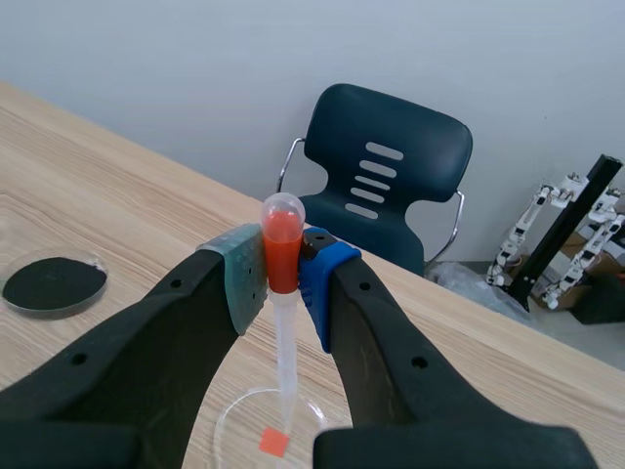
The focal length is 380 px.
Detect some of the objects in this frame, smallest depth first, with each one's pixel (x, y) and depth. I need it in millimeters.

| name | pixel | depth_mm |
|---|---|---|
| clear petri dish | [239, 436] | 297 |
| orange paper square | [272, 442] | 300 |
| clear petri dish | [60, 282] | 366 |
| dark blue chair | [381, 154] | 1085 |
| clear plastic bag | [454, 277] | 1625 |
| cardboard box | [604, 263] | 1731 |

